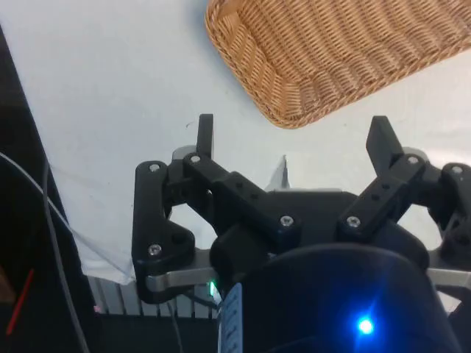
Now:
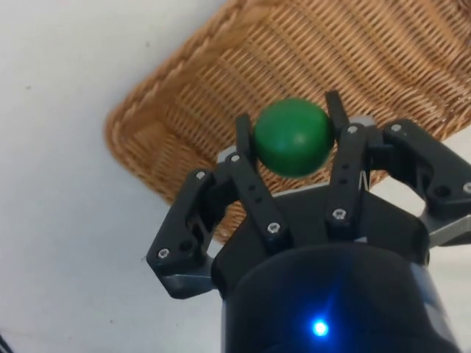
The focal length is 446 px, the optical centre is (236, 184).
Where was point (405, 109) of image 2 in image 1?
[414, 37]
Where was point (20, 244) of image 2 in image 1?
[93, 95]
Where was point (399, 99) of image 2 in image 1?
[412, 29]
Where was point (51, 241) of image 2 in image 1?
[119, 97]
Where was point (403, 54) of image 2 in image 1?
out of view
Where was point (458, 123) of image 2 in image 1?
[448, 52]
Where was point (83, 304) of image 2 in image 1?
[128, 155]
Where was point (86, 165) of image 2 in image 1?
[167, 38]
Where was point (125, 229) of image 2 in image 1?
[181, 97]
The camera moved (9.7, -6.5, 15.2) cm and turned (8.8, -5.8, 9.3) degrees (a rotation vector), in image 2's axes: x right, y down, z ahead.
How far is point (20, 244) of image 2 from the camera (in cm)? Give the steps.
Match in image 1: (93, 95)
Lens distortion: small
With the camera's turn undone = (93, 95) rotated by (-8.8, 5.8, -9.3) degrees = (137, 185)
Parallax in x = 137 - 20 = 117 px
Pixels from centre = 137 - 236 = -99 px
Depth = (focal length · move right - pixels from centre · move ahead) / parallax = (446 · 9.7 - (-99) · 15.2) / 117 = (4326.2 - (-1504.8)) / 117 = 5831 / 117 = 49.8 cm
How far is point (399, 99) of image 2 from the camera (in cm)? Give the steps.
Match in image 1: (412, 29)
Lens distortion: small
With the camera's turn undone = (412, 29) rotated by (-8.8, 5.8, -9.3) degrees = (434, 68)
Parallax in x = 434 - 399 = 35 px
Pixels from centre = 434 - 236 = 198 px
Depth = (focal length · move right - pixels from centre · move ahead) / parallax = (446 · 9.7 - 198 · 15.2) / 35 = (4326.2 - 3009.6) / 35 = 1316.6 / 35 = 37.6 cm
